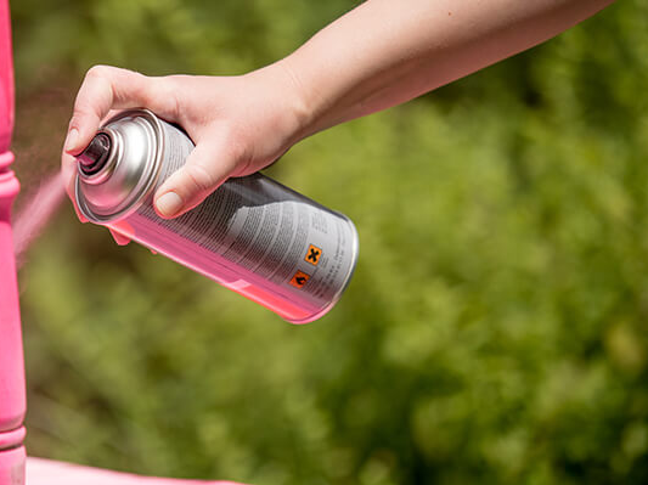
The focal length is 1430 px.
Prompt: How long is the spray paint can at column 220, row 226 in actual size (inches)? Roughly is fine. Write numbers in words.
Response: Seven inches

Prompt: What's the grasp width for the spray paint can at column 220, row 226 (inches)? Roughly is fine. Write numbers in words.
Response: Two inches

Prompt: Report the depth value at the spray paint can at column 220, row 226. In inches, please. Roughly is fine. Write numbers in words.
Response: Thirty-two inches

